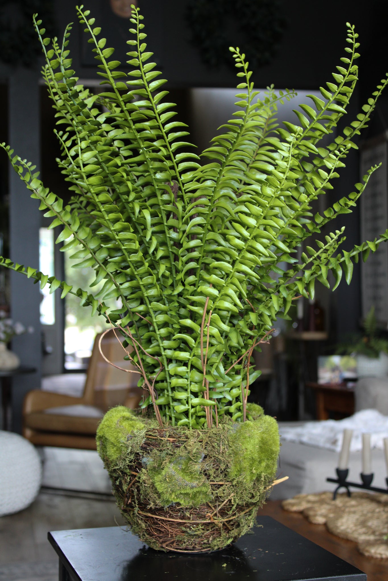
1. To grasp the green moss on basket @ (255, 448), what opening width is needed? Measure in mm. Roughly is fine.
Around 64 mm
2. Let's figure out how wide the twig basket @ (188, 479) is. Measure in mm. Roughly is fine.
Around 202 mm
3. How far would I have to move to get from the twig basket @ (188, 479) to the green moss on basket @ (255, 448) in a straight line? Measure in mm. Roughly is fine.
Around 92 mm
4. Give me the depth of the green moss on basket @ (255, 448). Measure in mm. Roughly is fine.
Around 1197 mm
